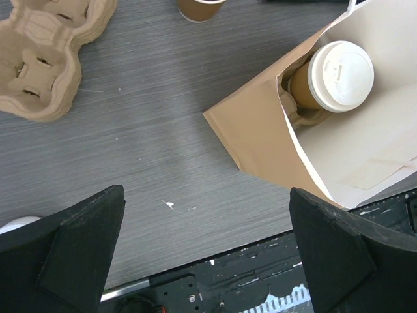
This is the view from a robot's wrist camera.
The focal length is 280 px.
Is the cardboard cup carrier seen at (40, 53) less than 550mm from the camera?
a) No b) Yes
b
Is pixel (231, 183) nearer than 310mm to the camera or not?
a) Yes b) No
b
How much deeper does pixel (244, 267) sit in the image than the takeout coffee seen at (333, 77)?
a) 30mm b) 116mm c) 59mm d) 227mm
b
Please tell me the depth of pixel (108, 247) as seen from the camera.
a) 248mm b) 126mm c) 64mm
b
